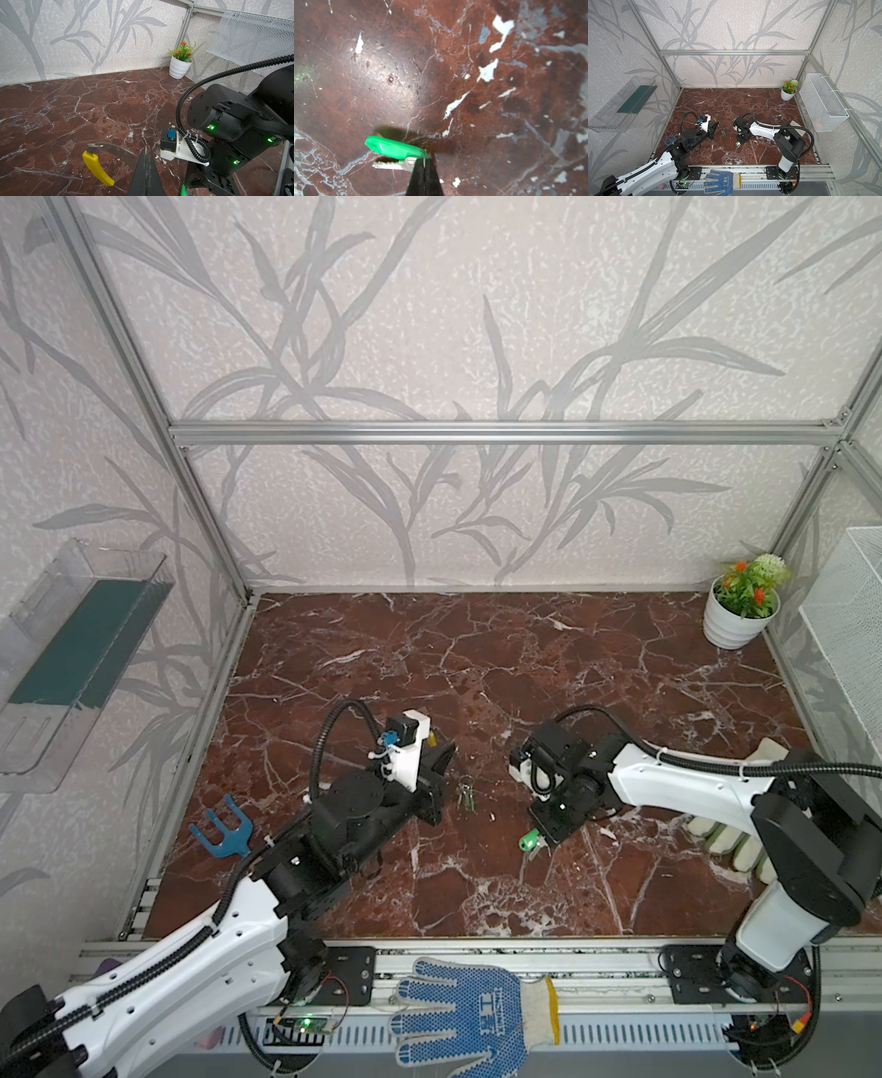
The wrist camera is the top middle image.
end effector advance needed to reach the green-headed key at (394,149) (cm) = 1.1
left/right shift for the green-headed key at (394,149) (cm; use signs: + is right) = -2.0
